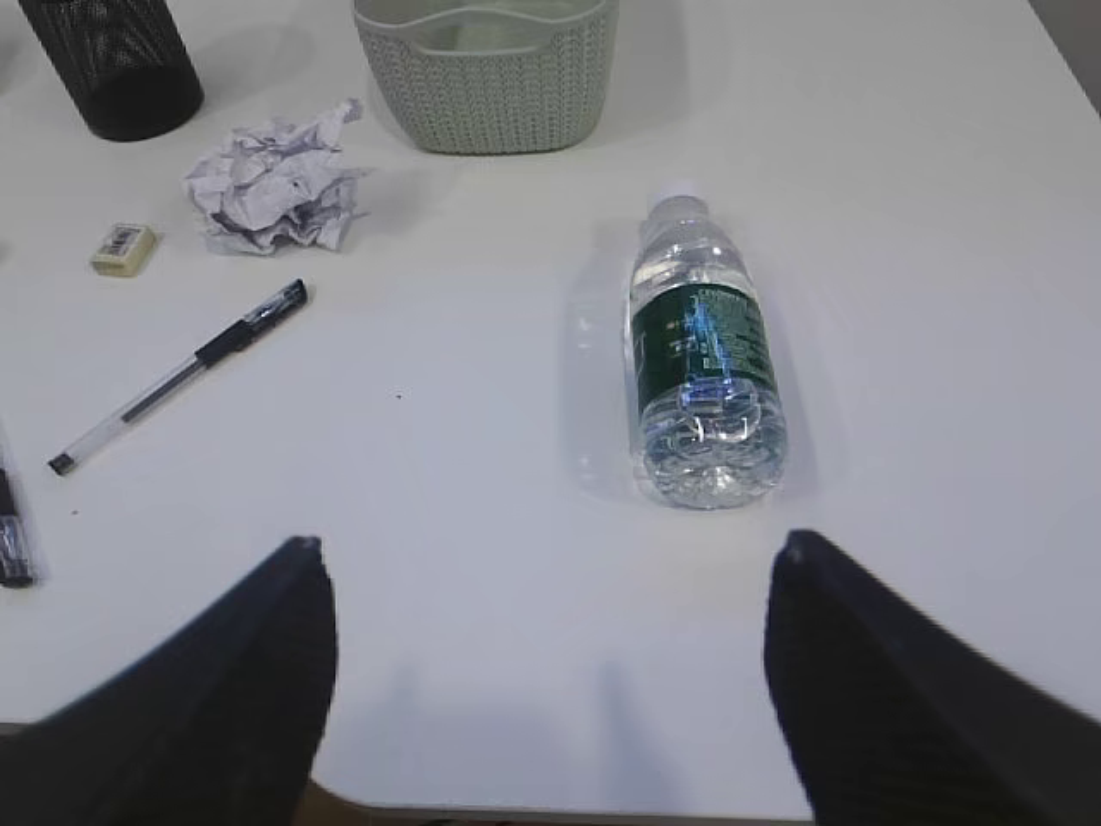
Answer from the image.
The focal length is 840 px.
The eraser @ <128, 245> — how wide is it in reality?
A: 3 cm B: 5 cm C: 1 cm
A: 3 cm
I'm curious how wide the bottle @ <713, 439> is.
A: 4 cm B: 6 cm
B: 6 cm
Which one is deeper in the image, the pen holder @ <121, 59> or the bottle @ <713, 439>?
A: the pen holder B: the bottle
A: the pen holder
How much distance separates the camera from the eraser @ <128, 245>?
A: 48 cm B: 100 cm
A: 48 cm
